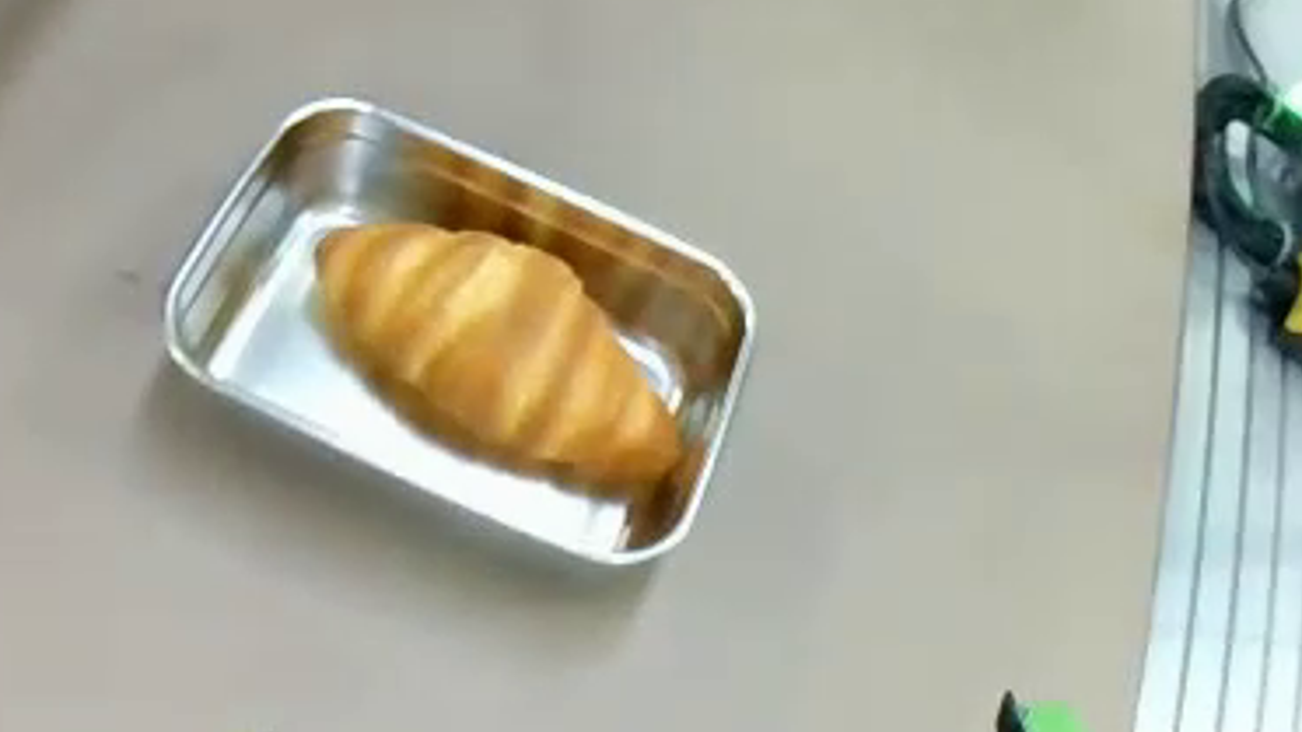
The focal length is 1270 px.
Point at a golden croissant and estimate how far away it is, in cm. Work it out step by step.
Position in the image: (474, 330)
Edges: (319, 270), (677, 423)
Span in pixels = √((677 - 319)² + (423 - 270)²) = 389 px
Actual span ≈ 14.0 cm
Depth = focal length × actual span / span in pixels = 1270 × 14.0 / 389 = 45.7 cm
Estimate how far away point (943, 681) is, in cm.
46.2
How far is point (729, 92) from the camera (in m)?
0.574
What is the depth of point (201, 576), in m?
0.406
